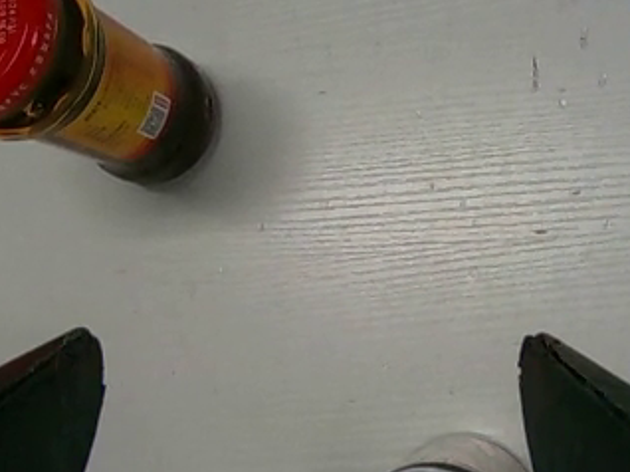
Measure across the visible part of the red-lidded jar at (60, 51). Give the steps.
Physical size ≈ 5.8 cm
Edge pixels: (1, 138), (93, 4)
Size in pixels = √((93 - 1)² + (138 - 4)²) = 163 px
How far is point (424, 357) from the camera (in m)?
0.338
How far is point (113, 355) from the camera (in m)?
0.382
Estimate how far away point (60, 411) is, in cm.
12.5
